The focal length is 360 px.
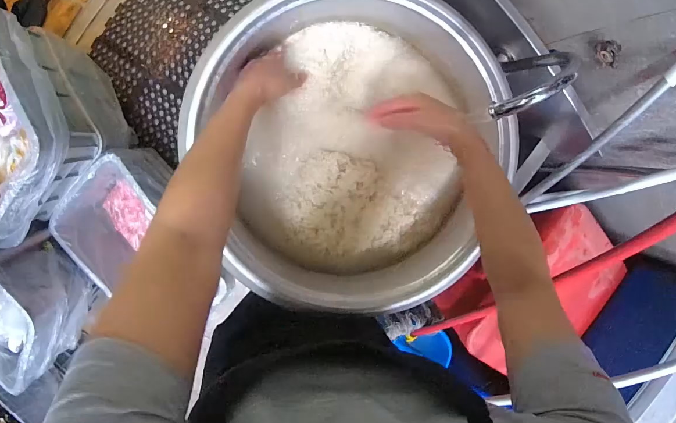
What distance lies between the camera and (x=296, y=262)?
54.3cm

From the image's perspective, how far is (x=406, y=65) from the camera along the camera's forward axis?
525mm

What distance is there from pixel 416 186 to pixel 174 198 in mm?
372

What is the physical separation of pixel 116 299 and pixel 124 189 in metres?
0.940

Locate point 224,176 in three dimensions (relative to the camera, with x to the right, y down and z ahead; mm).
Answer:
(-102, -30, 308)

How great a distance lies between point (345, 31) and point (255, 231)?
1.093 feet

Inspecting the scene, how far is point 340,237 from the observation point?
0.515 metres

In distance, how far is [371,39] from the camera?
50.2 cm

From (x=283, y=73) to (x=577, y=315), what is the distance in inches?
38.14

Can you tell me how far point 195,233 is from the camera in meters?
0.264

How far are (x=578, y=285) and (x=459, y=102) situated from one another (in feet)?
2.032

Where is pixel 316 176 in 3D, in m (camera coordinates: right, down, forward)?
(-0.030, -0.049, 0.492)

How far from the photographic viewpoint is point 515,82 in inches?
17.41

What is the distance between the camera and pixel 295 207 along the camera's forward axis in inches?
19.94

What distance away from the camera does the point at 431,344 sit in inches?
42.57

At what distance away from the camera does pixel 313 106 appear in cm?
48.6

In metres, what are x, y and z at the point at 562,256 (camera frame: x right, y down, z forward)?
(0.561, 0.120, 0.763)
